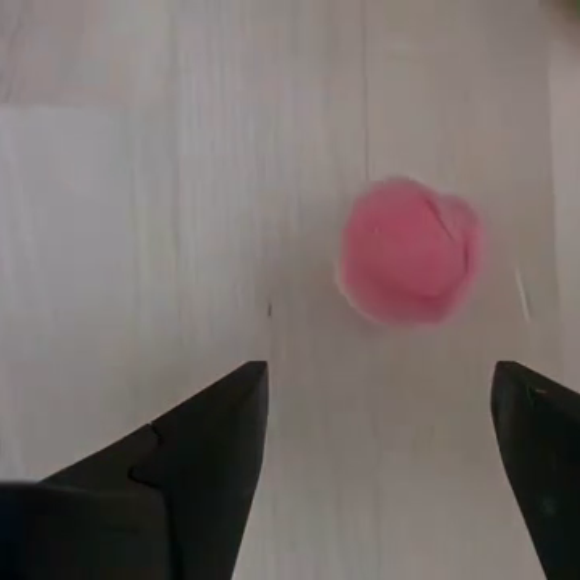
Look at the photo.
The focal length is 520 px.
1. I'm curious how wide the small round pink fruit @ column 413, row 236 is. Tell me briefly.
Approximately 2.9 cm.
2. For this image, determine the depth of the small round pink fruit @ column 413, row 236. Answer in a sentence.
Its depth is about 10.3 cm.
